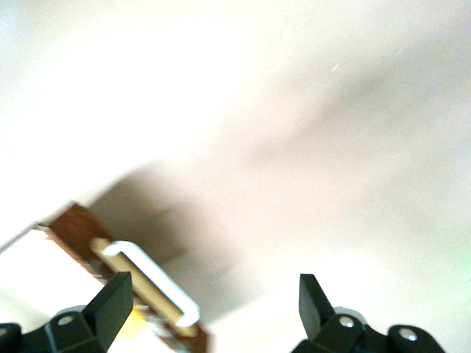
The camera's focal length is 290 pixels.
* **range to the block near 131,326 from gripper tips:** 324 millimetres.
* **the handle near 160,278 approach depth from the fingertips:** 227 millimetres.
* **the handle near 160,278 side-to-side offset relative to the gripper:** Left by 96 millimetres.
